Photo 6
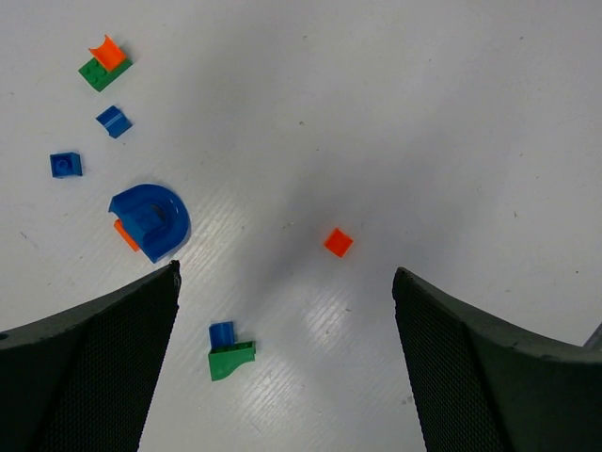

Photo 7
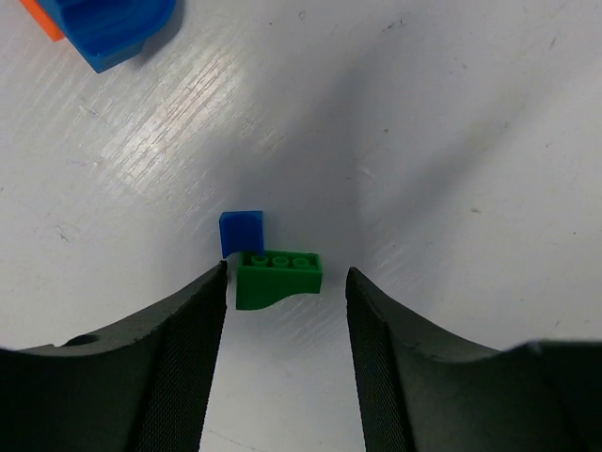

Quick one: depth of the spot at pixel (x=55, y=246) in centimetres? around 14.3 cm
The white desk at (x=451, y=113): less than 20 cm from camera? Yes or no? yes
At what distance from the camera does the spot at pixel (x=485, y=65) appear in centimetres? around 12.8 cm
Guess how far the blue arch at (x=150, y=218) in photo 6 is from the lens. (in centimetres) around 24.0 cm
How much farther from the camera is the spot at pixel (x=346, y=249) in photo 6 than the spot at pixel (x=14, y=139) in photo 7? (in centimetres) 14.3 cm
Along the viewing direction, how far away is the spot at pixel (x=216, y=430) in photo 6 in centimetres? around 26.9 cm
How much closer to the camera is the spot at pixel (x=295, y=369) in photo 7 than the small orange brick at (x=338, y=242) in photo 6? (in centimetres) 9.7 cm
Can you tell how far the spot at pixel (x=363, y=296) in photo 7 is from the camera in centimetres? around 10.9 cm
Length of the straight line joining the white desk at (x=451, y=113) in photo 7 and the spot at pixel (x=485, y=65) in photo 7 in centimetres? around 1.9 cm
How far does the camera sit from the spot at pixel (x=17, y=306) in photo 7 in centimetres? around 15.2 cm
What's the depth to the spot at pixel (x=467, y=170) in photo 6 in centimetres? around 28.0 cm
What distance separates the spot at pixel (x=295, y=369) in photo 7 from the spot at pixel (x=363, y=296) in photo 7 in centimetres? around 8.2 cm
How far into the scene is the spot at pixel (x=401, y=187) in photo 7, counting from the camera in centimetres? around 14.3 cm
